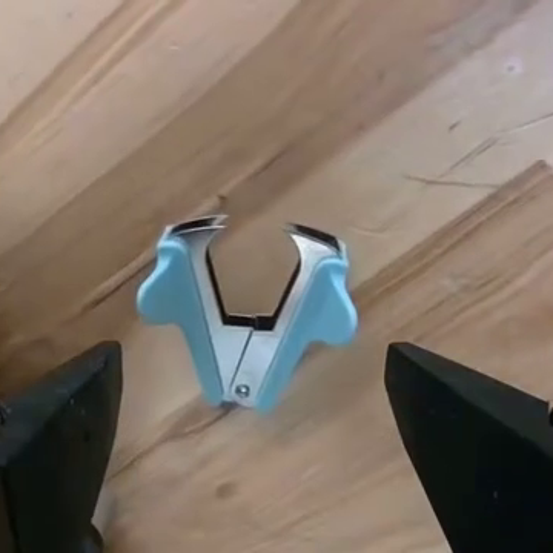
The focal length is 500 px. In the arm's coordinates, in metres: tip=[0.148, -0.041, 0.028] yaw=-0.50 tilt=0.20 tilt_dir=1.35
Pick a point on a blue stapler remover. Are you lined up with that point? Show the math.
Blue stapler remover: at (246, 346)
Spot straight below the gripper: (251, 342)
Gap right in the picture: about -0.001 m
Gap up in the picture: about -0.002 m
Picture right, in the arm's axes = (cos(yaw), sin(yaw)) = (cos(-0.50), sin(-0.50)) = (0.878, -0.479)
Picture up, in the arm's axes = (-sin(yaw), cos(yaw)) = (0.479, 0.878)
Move = gap right * picture right + gap up * picture up = -0.001 * (0.878, -0.479) + (-0.002) * (0.479, 0.878) = (-0.002, -0.001) m
Target = tip + move = (0.148, -0.041) + (-0.002, -0.001) = (0.146, -0.042) m
Distance to move = sqrt((-0.002)^2 + (-0.001)^2) = 0.002 m
Lined up (within 0.02 m)? 0.002 < 0.02, so yes
